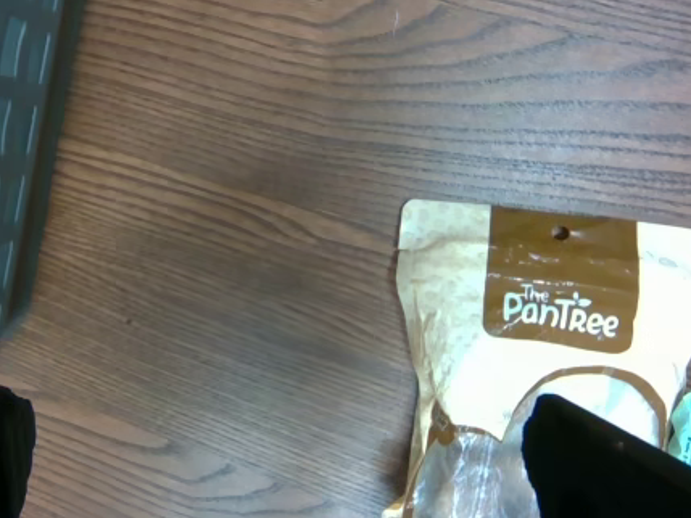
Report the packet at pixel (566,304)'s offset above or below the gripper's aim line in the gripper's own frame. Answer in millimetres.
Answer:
You'd move 67mm down.
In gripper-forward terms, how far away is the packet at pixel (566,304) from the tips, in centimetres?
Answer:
13.6cm more.
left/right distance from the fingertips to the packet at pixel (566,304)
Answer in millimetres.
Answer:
139mm right, more or less.
